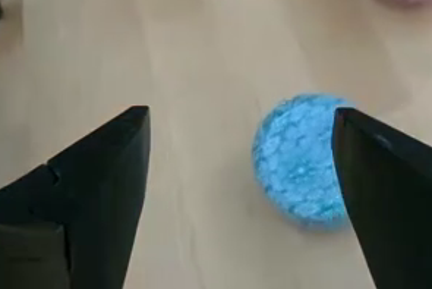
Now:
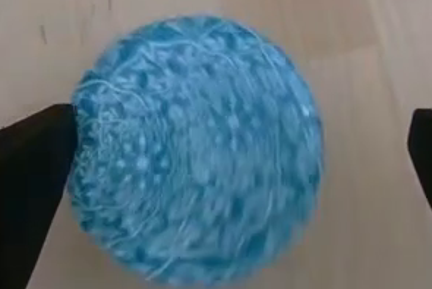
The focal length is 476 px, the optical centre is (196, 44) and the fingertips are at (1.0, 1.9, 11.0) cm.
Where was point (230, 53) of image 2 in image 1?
[327, 111]
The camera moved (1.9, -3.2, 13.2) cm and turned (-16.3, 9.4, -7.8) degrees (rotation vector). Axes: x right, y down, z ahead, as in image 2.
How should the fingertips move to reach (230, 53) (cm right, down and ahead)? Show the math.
Match in image 1: (327, 111)
Lens distortion: small
Corrected for the turn = (327, 111) rotated by (16.3, -9.4, 7.8) degrees = (245, -14)
Shift in y = -14 - 53 = -67 px
Pixels from centre = -14 - 44 = -58 px
Depth = (focal length * move down - pixels from centre * move ahead) / shift = (476 * (-3.2) - (-58) * 13.2) / (-67) = (-1523.2 - (-765.6)) / (-67) = -757.6 / (-67) = 11.3 cm
Right of the camera = (x - centre x) * depth / focal length = (230 - 196) * 11.3 / 476 = 0.8 cm
Down from the camera = (y - centre y) * depth / focal length = (53 - 44) * 11.3 / 476 = 0.2 cm
Offset = (right, down, depth) - fingertips = (0.8, 0.2, 11.3) - (1.0, 1.9, 11.0) = (-0.2, -1.7, 0.3) cm
Would the fingertips close on that exact spot? maybe
